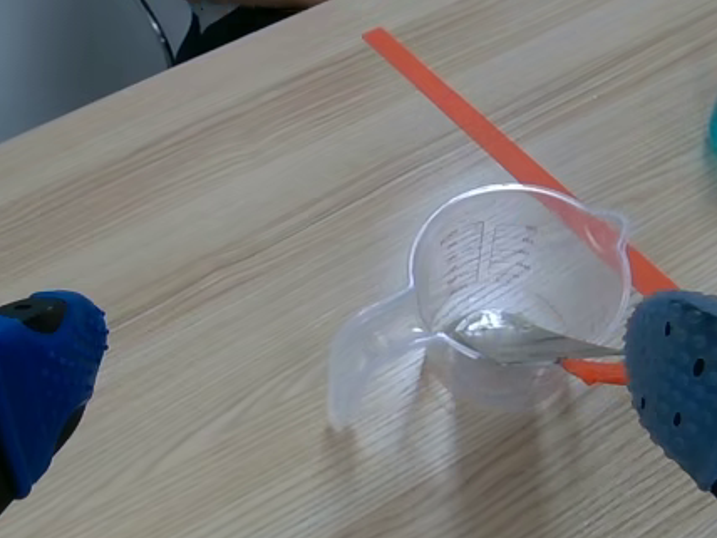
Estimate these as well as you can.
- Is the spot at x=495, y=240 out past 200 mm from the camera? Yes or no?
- Yes.
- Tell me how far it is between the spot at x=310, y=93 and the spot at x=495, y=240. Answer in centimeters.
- About 23.6 cm apart.
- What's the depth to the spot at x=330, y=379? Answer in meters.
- Looks like 0.360 m.
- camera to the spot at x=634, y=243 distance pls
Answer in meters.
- 0.404 m.
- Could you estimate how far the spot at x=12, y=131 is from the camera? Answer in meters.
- Estimated at 0.829 m.
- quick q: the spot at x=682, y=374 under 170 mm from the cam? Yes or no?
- Yes.
